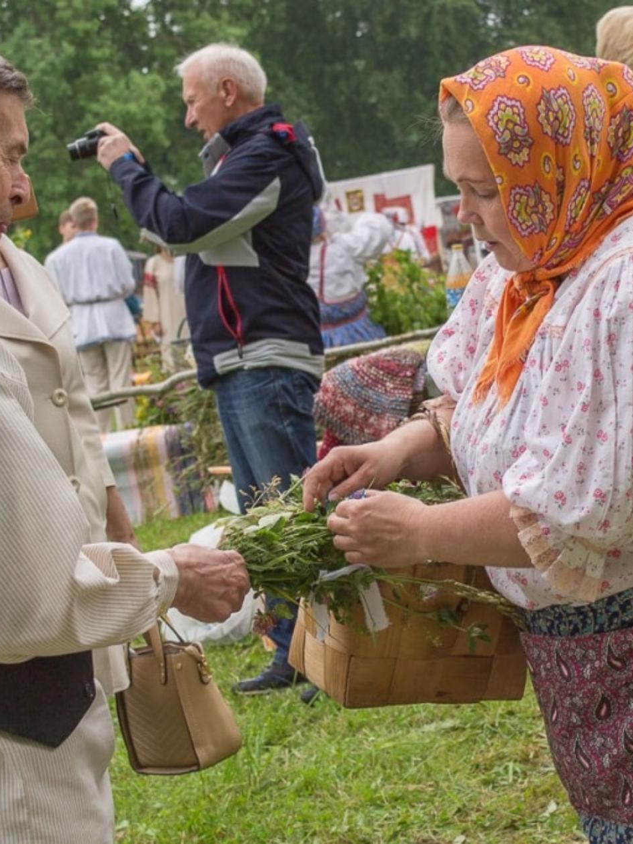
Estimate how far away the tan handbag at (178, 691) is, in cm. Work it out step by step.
Endpoints: (158, 625), (158, 775)
Actual span ≈ 30.4 cm
Span in the image = 775 − 625 = 150 px
Focal length ≈ 1340 px
Distance = focal length × actual span / span in the image = 1340 × 30.4 / 150 = 271.6 cm
